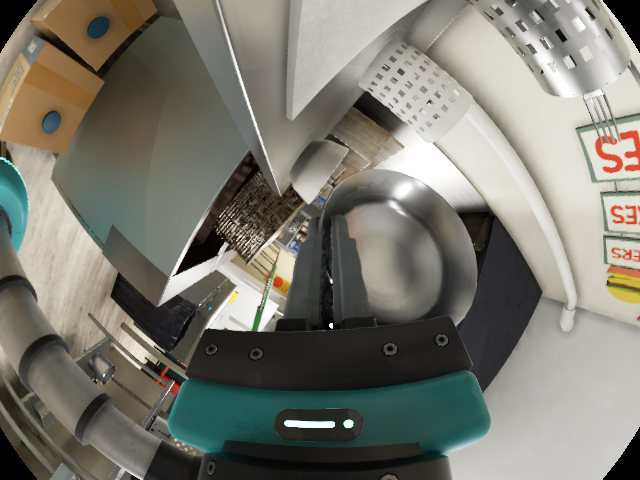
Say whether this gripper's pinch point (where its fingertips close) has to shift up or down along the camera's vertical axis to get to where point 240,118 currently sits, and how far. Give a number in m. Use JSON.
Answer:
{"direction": "up", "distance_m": 0.051}

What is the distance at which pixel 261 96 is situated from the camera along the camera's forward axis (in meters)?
0.079

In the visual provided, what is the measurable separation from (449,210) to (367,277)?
10.2 cm

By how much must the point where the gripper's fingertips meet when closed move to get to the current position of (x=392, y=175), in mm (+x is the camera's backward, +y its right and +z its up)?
(-22, 59, 48)

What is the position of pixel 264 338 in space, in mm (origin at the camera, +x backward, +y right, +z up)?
(-61, -16, -29)

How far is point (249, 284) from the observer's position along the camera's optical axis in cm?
369.2

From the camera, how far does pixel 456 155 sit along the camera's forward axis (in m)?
0.489

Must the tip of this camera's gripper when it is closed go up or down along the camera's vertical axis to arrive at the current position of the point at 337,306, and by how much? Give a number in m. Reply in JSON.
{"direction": "down", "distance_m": 0.036}

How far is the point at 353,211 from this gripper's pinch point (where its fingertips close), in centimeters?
4.4

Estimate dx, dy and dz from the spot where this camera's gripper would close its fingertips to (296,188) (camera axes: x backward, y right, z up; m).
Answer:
(-0.129, -0.038, 0.059)

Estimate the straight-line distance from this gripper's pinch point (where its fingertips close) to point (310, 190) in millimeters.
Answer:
125

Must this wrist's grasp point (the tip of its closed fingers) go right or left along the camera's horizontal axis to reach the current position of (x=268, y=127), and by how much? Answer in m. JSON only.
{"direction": "left", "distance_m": 0.035}

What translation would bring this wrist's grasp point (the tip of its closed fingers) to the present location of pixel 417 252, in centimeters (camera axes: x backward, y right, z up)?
(-4.2, 9.2, -2.3)

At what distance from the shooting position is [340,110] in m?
0.307

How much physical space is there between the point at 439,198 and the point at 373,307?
119 millimetres

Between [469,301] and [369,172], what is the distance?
5.33 inches

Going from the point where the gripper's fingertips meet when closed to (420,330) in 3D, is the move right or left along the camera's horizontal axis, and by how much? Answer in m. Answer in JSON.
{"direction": "right", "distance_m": 0.023}

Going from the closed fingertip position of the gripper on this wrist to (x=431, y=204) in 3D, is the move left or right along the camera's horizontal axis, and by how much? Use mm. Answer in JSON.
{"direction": "right", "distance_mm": 102}

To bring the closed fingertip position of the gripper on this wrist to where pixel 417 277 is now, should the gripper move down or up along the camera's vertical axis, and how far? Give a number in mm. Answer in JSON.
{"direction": "down", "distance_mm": 47}

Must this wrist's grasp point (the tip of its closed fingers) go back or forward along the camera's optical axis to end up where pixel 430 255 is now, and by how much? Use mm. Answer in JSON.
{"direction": "forward", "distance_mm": 36}
